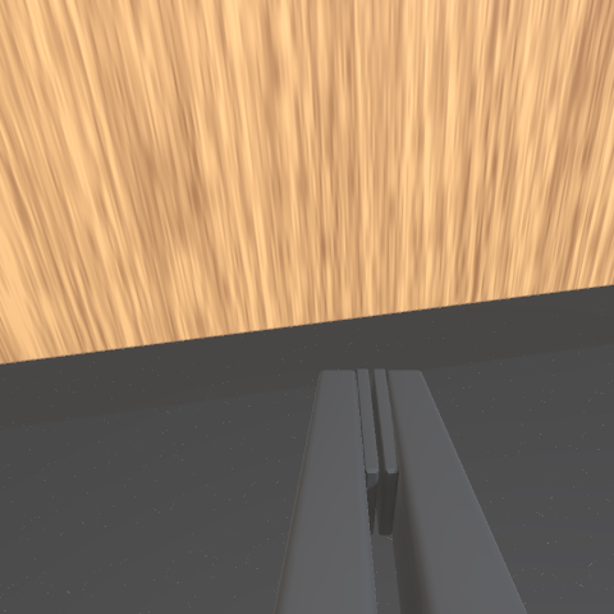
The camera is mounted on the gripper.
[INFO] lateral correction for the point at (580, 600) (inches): right: 6.6
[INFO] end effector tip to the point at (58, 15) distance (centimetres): 16.9
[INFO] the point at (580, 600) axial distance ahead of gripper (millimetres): 132
